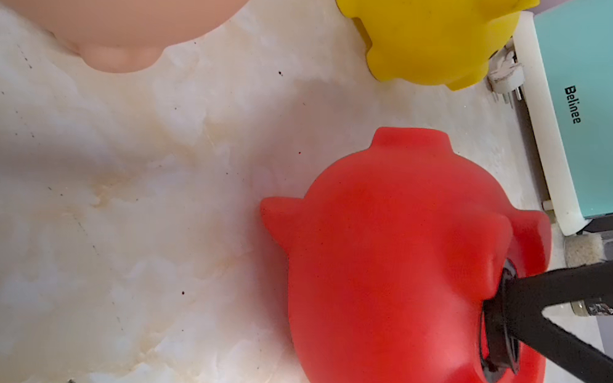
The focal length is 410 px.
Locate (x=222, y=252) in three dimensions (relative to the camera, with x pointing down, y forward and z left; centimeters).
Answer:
(2.5, 18.7, 3.7)

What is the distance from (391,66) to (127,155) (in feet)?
0.62

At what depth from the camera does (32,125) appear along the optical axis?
0.14 metres

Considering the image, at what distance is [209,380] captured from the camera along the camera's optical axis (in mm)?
171

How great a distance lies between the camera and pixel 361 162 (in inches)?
6.37

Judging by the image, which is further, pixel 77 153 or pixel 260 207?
pixel 260 207

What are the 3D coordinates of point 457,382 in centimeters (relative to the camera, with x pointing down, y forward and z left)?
(5.7, 13.1, -4.8)

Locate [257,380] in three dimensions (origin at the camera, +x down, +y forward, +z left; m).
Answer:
(0.079, 0.187, 0.022)

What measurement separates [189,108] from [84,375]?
106mm

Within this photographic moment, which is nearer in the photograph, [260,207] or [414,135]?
[414,135]

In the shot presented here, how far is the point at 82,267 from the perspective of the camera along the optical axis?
5.78 inches

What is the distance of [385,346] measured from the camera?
0.445ft

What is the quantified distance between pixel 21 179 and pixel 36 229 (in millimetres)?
16

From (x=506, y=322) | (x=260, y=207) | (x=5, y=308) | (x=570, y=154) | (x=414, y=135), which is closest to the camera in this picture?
(x=5, y=308)

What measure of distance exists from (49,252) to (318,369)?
101 millimetres

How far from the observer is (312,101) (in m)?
0.25

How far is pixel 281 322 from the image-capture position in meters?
0.20

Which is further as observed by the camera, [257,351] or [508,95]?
[508,95]

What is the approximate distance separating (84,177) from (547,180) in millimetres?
508

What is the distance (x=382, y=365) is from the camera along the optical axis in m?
0.14

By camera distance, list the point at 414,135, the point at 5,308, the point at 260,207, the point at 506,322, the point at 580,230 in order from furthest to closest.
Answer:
1. the point at 580,230
2. the point at 260,207
3. the point at 414,135
4. the point at 506,322
5. the point at 5,308

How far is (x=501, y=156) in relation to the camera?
456 mm

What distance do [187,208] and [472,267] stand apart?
11.6 centimetres
